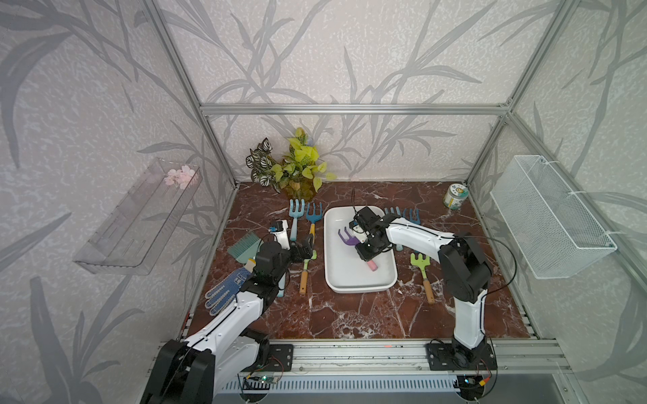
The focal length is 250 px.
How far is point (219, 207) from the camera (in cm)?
116.3
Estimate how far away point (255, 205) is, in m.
1.142
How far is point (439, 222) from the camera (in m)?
1.080
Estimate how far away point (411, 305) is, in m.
0.857
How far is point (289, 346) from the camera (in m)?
0.765
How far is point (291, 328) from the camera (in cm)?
80.7
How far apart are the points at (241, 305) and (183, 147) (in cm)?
65.0
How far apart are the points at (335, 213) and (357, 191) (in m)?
0.222
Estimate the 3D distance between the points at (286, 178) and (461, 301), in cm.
72.3
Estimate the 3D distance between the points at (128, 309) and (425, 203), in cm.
111.9
